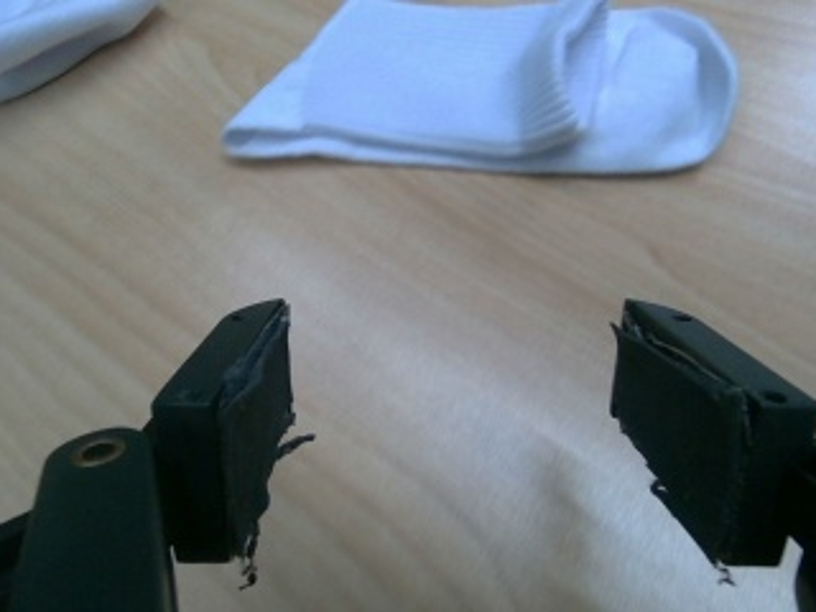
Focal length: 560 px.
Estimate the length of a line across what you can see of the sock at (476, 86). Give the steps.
True size ≈ 16.7 cm
Edge pixels: (266, 86), (735, 86)
Apparent size = 735 - 266 = 469 px
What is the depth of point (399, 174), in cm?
19.7
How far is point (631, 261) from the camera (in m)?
0.171
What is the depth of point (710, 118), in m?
0.184
